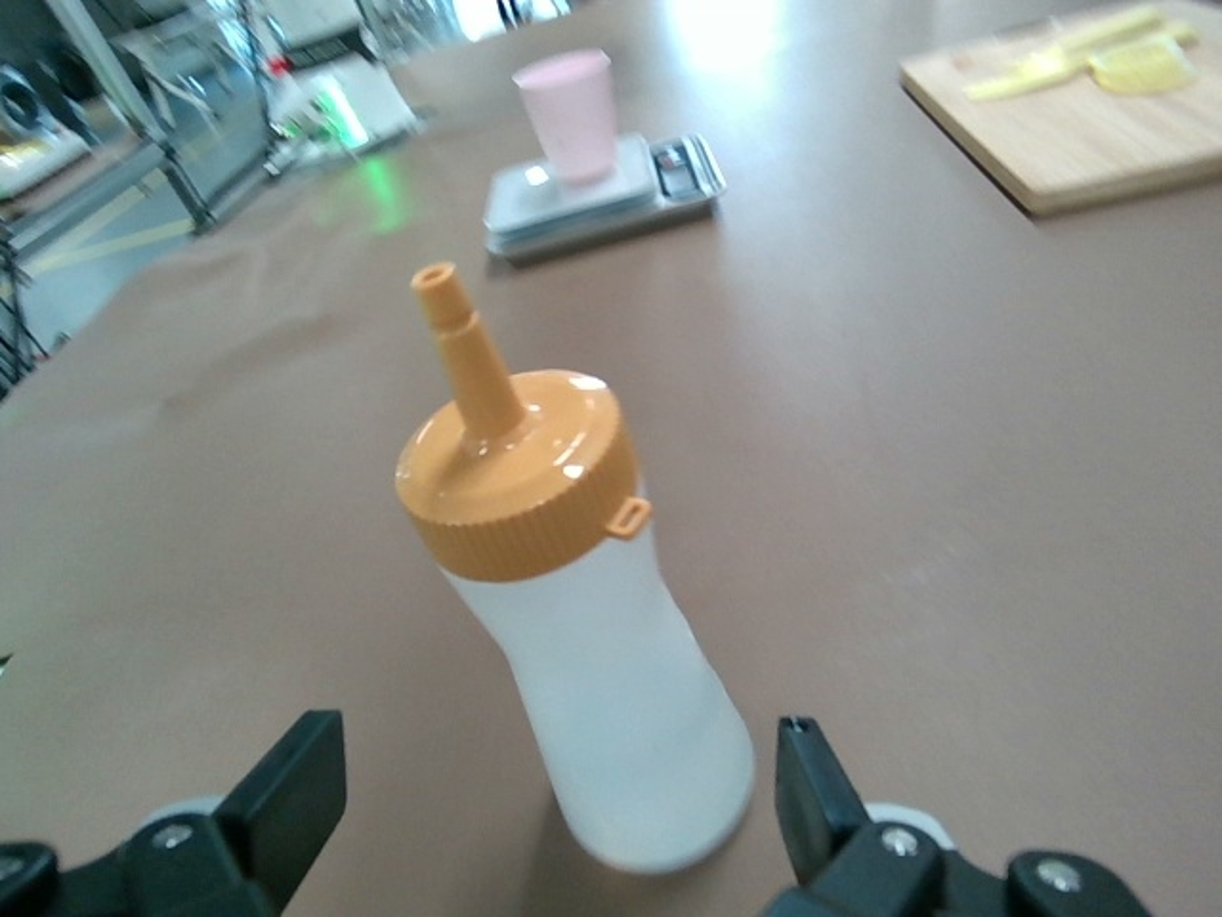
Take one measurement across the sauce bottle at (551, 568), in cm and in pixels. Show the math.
Physical span ≈ 4.8 cm
Edges: (471, 611), (651, 517)
Span in pixels = √((651 - 471)² + (611 - 517)²) = 203 px
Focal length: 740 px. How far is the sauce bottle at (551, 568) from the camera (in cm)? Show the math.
Distance = focal length · physical span / span in pixels = 740 · 4.8 / 203 = 17.5 cm
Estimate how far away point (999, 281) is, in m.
0.435
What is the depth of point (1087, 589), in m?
0.273
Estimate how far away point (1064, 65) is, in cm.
59.6
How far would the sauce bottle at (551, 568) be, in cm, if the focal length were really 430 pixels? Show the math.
Distance = focal length · physical span / span in pixels = 430 · 4.8 / 203 = 10.2 cm
